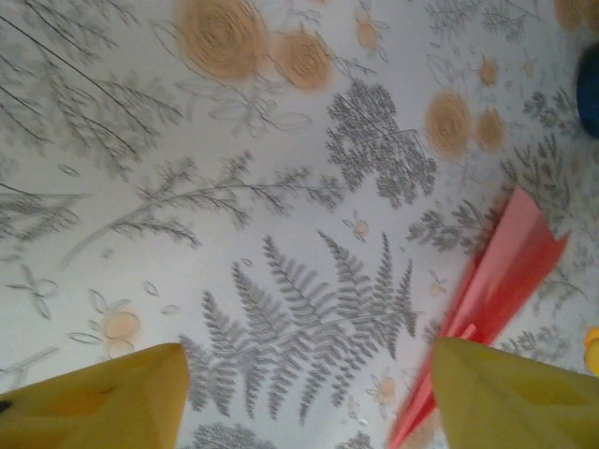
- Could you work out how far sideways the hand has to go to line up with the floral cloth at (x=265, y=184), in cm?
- Left by 2.0 cm.
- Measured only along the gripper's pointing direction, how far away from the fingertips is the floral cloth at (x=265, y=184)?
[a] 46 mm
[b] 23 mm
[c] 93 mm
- c
